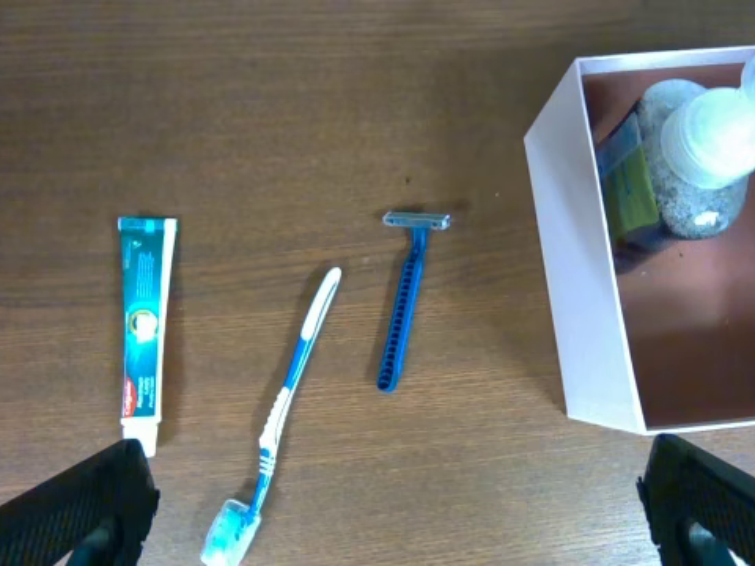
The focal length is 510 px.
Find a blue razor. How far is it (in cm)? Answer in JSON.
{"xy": [420, 222], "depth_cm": 32.9}
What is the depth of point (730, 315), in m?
0.337
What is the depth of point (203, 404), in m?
0.311
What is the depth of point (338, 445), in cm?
31.1
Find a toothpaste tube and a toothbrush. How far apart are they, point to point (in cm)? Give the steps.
Toothpaste tube: at (147, 233), depth ≈ 31.8 cm
Toothbrush: at (238, 519), depth ≈ 29.0 cm
Gap across the image ≈ 17.9 cm
Depth gap = 31.8 - 29.0 = 2.8 cm
Straight-line distance = √(gap across the image² + depth gap²) = √(17.9² + 2.8²) = 18.1 cm
